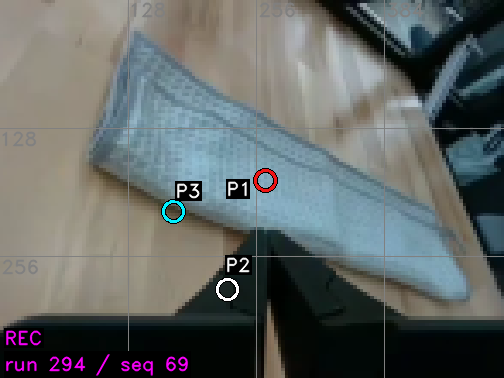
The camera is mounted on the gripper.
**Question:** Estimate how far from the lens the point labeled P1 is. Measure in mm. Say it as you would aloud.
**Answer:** two hundred twenty-three millimetres

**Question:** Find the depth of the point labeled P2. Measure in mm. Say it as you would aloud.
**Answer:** sixty-seven millimetres

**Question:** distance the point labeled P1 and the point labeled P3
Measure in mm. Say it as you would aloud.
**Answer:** sixty-nine millimetres

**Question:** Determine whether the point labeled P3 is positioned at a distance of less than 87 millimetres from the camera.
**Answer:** no

